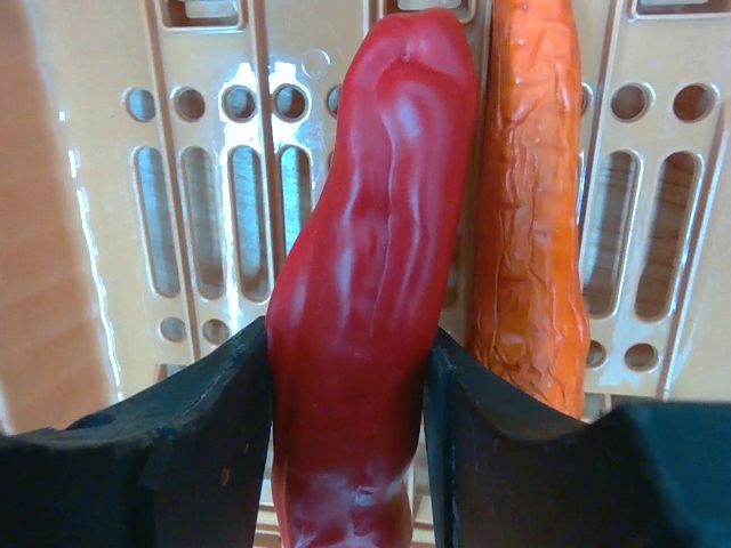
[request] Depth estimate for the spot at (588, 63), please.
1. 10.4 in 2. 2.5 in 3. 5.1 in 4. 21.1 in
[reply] 3
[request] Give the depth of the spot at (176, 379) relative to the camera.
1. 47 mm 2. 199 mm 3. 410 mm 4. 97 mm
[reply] 4
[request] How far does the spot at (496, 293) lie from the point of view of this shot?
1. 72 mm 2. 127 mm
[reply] 2
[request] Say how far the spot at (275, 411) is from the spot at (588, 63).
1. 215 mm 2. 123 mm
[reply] 2
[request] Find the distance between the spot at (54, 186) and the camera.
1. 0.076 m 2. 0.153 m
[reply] 2
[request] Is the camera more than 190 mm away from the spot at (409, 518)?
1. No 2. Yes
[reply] 1
